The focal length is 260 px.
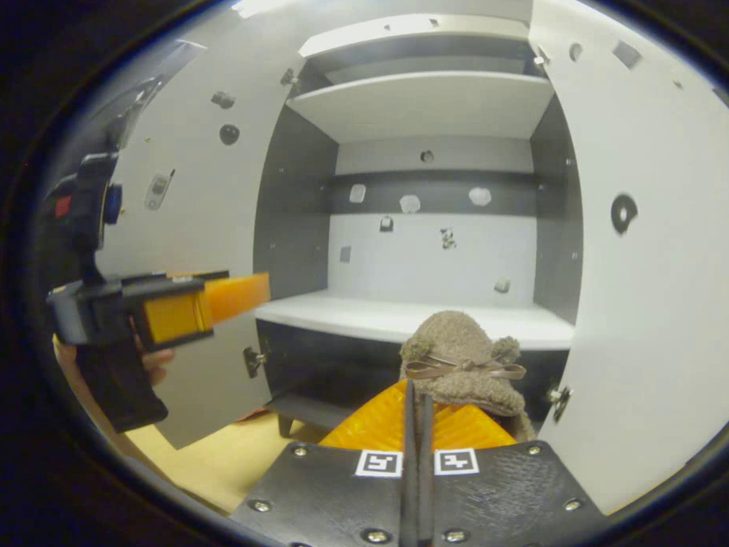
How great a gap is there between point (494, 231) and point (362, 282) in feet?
1.109

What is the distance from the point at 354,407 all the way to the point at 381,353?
20.3 centimetres

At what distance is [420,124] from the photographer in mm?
467

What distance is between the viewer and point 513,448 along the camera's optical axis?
5.4 cm

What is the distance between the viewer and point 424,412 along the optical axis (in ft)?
0.313

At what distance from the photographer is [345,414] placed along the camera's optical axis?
1.249 ft

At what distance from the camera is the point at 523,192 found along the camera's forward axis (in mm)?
460

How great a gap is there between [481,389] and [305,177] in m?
0.546

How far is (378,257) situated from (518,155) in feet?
1.451

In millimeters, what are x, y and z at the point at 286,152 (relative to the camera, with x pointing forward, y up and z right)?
(437, 266, -166)

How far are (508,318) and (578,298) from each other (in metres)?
0.140

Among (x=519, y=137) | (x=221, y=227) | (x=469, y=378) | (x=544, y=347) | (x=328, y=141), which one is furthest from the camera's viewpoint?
(x=328, y=141)

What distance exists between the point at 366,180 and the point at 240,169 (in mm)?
337

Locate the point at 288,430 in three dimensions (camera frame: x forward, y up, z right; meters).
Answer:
(0.441, -0.378, -0.188)

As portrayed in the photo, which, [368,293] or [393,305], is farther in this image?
[368,293]

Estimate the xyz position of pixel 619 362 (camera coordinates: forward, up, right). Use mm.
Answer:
(120, -89, 210)

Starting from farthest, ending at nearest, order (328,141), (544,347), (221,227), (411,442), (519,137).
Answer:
(328,141), (519,137), (221,227), (544,347), (411,442)

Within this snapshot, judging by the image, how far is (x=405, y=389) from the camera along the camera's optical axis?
0.387ft

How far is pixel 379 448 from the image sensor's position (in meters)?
0.072

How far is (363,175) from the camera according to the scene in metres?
0.597

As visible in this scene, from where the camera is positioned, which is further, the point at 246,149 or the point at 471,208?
the point at 471,208

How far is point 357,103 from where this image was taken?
40.4 centimetres

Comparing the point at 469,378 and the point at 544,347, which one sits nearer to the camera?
the point at 469,378
